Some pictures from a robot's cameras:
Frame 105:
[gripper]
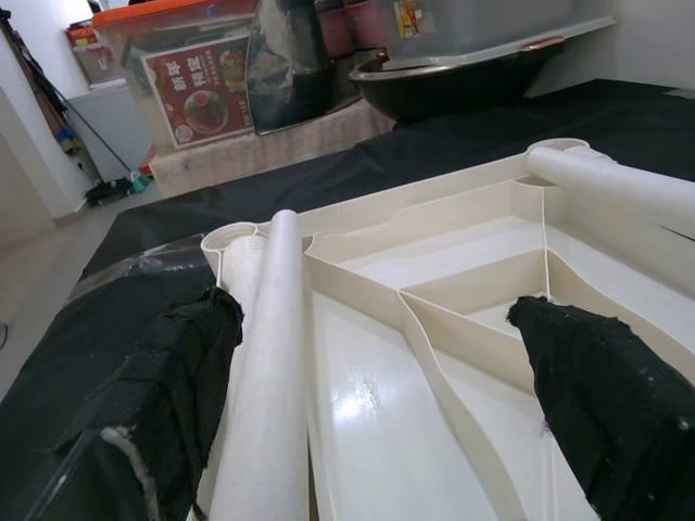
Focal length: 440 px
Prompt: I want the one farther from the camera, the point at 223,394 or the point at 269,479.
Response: The point at 269,479.

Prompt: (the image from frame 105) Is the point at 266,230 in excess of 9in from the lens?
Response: Yep.

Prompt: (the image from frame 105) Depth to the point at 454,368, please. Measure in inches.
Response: 9.7in.

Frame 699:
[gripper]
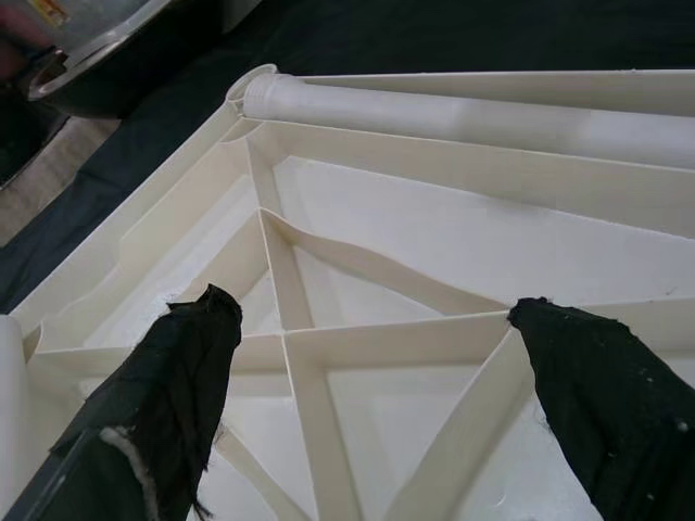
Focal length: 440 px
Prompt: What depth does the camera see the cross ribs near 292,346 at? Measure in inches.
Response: 7.6in.

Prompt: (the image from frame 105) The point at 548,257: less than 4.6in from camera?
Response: Nope.

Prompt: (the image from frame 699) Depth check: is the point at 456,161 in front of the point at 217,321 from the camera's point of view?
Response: Nope.

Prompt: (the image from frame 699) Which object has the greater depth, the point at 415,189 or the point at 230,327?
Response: The point at 415,189.

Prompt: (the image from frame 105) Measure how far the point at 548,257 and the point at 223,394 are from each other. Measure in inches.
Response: 9.8in.

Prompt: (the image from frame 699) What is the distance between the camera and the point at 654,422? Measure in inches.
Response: 2.4in.

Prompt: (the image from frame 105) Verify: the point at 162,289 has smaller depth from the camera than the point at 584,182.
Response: Nope.

